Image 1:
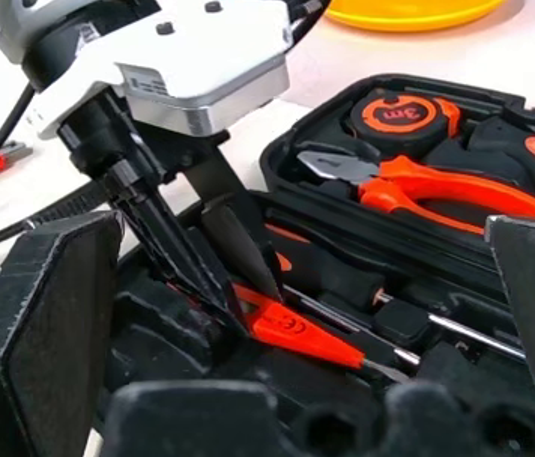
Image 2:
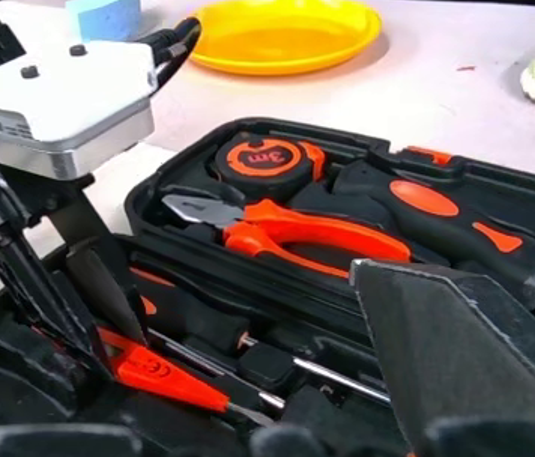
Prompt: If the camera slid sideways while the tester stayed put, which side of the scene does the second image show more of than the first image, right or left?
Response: right

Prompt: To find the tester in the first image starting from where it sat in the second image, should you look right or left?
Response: right

